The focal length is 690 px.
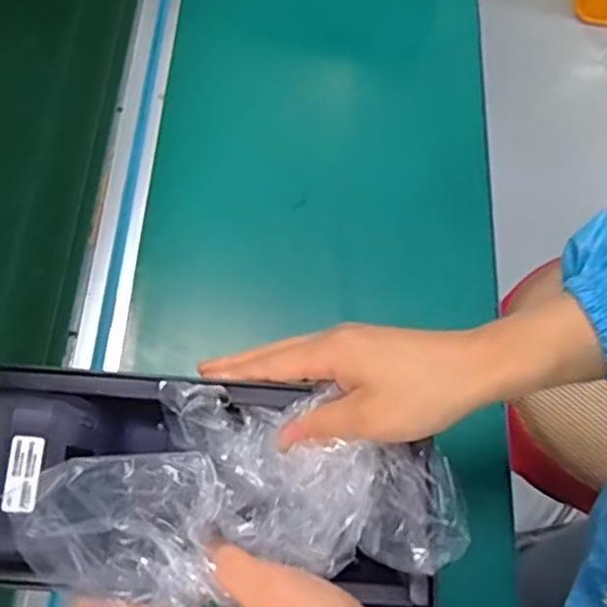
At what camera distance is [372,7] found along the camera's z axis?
0.717 m

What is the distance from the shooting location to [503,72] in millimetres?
1648

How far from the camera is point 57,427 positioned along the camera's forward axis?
35.3cm

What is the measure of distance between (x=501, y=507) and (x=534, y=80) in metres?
1.388

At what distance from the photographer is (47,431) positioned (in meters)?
0.352

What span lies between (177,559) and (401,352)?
0.156 meters

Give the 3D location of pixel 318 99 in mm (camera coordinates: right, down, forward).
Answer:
(17, -240, 796)

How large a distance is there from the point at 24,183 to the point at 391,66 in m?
0.424

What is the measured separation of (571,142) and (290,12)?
116.3cm

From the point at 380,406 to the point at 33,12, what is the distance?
0.566 meters

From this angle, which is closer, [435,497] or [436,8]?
[435,497]

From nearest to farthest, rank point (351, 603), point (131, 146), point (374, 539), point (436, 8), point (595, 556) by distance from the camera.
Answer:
point (351, 603), point (374, 539), point (595, 556), point (131, 146), point (436, 8)

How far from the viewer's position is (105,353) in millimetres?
535

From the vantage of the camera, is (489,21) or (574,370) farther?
(489,21)

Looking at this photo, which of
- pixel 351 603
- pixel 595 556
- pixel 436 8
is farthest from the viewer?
pixel 436 8

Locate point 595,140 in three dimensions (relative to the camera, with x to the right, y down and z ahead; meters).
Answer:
(0.697, -0.394, 1.698)

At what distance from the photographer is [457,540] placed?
14.69 inches

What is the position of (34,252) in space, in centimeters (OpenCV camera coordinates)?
(-23.4, -4.4, 58.1)

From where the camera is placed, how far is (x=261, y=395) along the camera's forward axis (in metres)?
0.391

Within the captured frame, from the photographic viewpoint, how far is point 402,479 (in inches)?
15.02

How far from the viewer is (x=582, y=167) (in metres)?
1.695

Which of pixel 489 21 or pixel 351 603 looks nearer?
pixel 351 603

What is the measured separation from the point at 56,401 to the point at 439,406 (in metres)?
0.199
